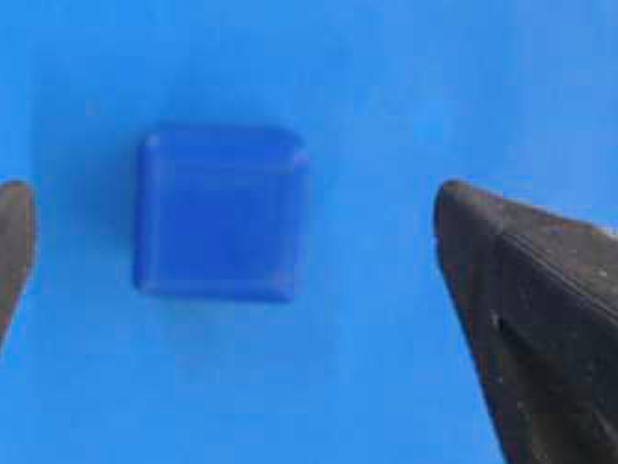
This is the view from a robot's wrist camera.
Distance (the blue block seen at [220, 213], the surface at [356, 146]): 6 centimeters
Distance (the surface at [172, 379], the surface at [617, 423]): 23 centimeters
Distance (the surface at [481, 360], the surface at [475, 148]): 18 centimeters
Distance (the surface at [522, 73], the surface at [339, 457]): 12 centimeters
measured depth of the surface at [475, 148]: 33 centimeters
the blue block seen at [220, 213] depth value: 28 centimeters
